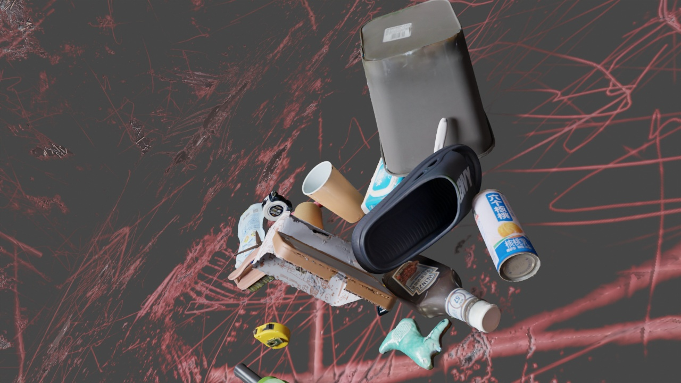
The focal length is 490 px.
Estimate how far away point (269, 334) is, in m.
0.882
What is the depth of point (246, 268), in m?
1.051
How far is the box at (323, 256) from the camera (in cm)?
75.7
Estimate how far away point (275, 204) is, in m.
1.192
